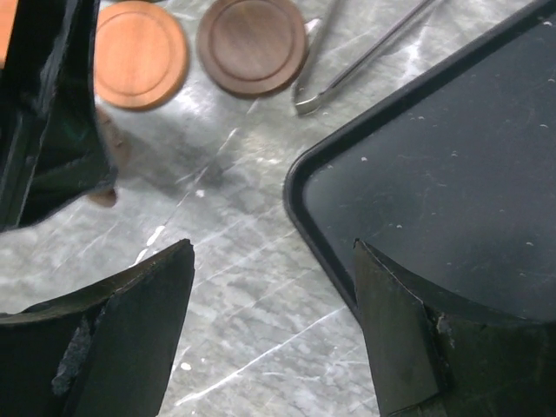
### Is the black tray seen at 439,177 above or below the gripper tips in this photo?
Above

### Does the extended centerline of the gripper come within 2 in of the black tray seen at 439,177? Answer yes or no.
No

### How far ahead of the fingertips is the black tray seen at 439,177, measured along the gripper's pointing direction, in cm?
11.4

